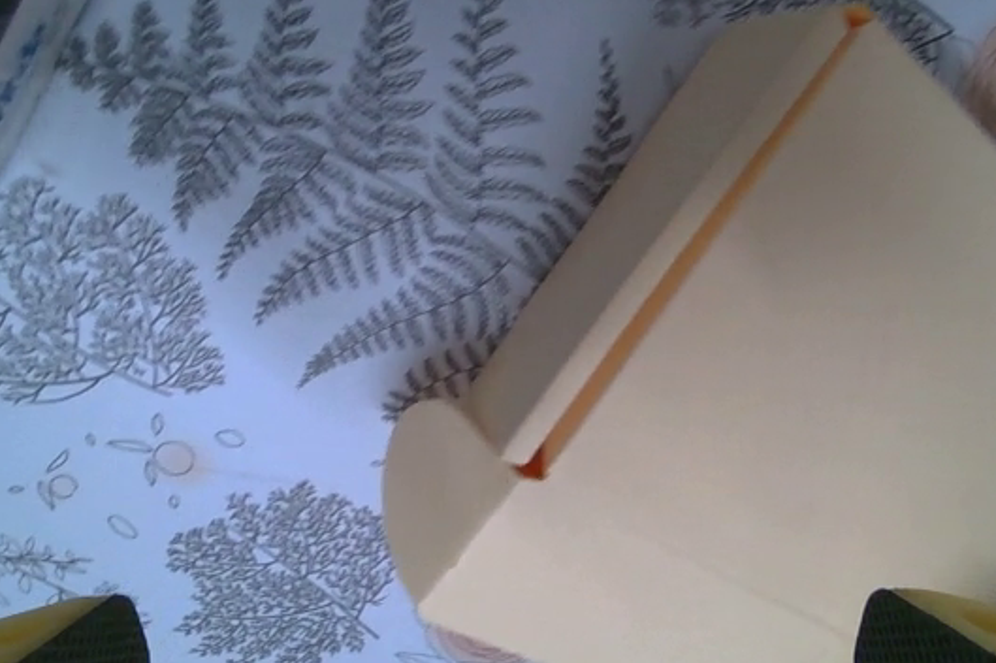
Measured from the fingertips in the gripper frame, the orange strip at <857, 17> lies 6.2 centimetres to the right, 7.0 centimetres up and 6.8 centimetres forward.
